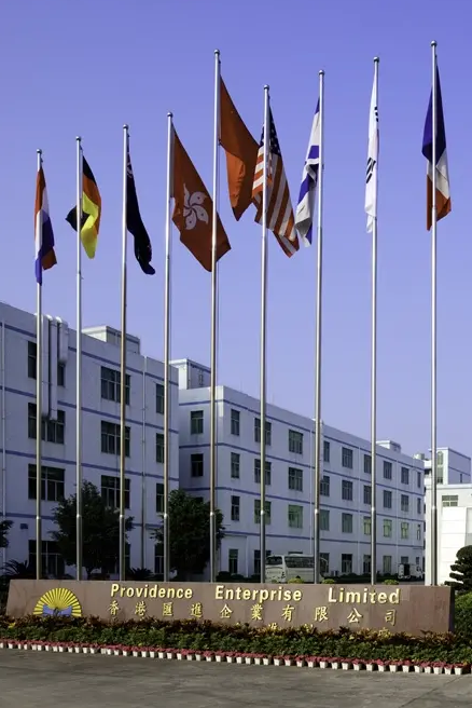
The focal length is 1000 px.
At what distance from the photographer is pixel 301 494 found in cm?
6732

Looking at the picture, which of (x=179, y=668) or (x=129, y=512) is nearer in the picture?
(x=179, y=668)

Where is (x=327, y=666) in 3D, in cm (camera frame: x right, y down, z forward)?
(155, 531, 1710)

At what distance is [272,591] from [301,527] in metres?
48.2

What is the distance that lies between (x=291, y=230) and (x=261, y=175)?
1.32 metres

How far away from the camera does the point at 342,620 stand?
1885cm

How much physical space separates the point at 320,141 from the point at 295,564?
34592 millimetres

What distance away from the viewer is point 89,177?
78.6ft

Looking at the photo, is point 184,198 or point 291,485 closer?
point 184,198

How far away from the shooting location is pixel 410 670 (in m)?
16.4

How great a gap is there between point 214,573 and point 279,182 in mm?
8354

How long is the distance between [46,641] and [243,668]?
5.18 metres

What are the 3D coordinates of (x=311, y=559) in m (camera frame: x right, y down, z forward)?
(4.00, 10.80, 52.89)

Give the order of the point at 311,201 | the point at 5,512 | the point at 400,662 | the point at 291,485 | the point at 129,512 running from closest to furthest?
1. the point at 400,662
2. the point at 311,201
3. the point at 5,512
4. the point at 129,512
5. the point at 291,485

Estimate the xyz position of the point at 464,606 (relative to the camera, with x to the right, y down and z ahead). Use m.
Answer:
(4.88, 5.36, 21.42)

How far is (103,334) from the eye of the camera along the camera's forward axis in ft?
176

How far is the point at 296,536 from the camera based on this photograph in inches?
2624

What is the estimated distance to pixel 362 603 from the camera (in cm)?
1872

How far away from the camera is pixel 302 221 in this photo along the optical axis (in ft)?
68.0

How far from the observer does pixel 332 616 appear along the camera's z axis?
18943 mm

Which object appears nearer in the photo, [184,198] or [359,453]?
[184,198]

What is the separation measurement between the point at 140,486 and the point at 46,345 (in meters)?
10.8

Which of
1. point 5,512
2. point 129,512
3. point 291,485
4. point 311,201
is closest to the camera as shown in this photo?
point 311,201
